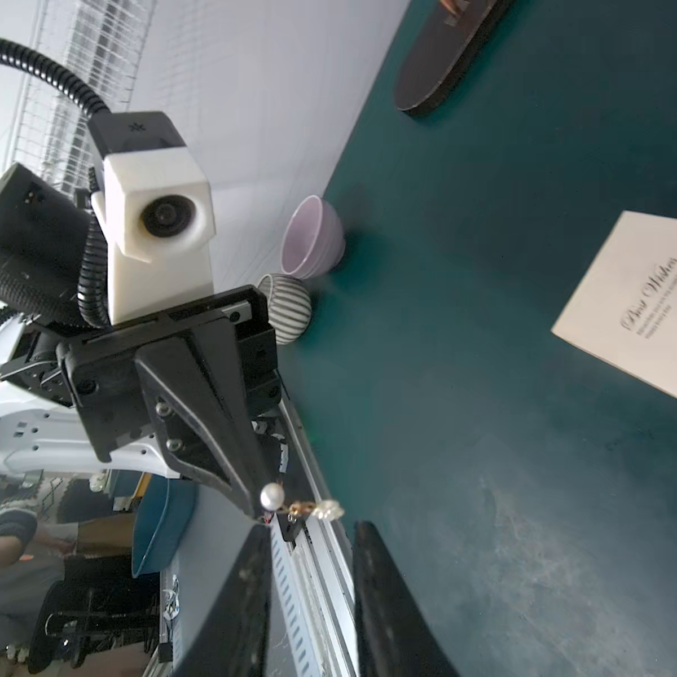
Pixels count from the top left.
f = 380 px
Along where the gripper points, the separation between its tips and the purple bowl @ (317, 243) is 0.44 metres.
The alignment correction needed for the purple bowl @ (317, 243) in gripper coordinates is 0.02 metres right and 0.04 metres down.
